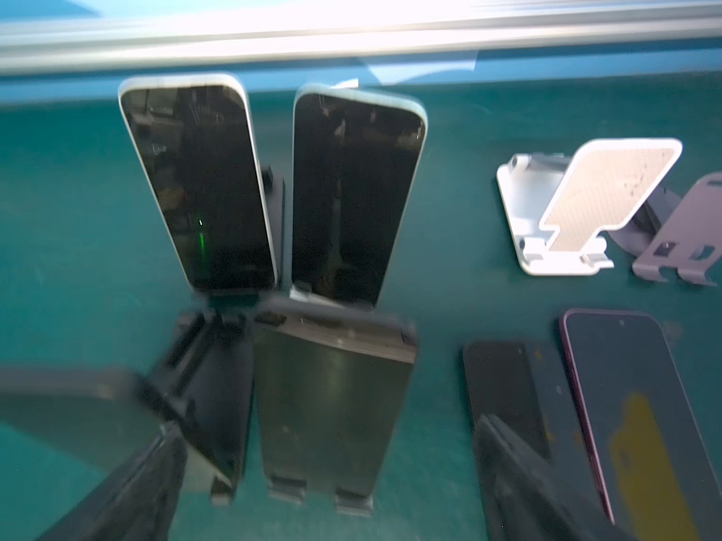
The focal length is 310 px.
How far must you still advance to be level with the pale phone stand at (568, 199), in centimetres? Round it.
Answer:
16
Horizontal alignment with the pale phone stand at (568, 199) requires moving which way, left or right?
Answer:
right
